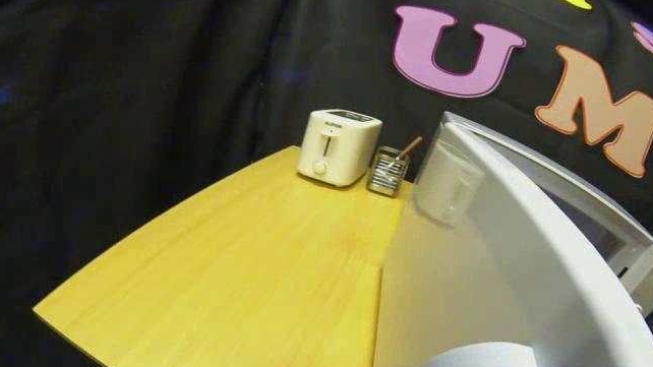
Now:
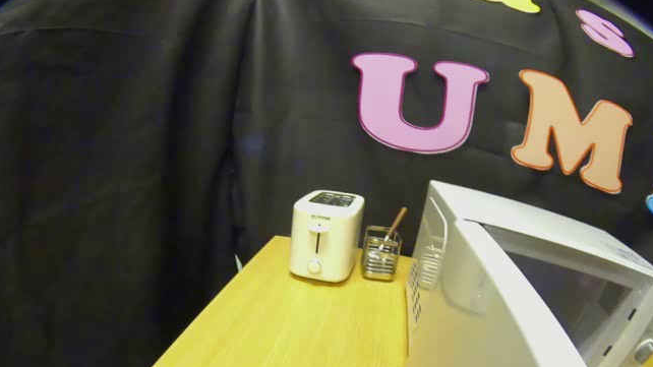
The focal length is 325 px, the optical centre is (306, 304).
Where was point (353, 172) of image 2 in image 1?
[378, 102]
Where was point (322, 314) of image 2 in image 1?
[317, 207]
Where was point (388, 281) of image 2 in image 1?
[390, 196]
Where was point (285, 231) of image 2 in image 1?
[300, 138]
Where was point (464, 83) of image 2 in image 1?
[500, 44]
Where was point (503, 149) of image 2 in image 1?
[529, 107]
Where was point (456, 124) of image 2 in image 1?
[486, 76]
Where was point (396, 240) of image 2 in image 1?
[405, 160]
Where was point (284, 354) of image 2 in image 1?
[268, 232]
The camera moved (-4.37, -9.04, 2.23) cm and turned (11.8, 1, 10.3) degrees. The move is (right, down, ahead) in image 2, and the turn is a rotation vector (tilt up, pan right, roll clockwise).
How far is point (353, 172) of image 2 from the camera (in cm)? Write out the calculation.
Same point in image 1: (378, 102)
Lens distortion: too large to triangulate
Depth ≈ 77.6 cm
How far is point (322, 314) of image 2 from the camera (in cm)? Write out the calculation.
Same point in image 1: (317, 207)
Lens distortion: too large to triangulate
Depth ≈ 54.6 cm
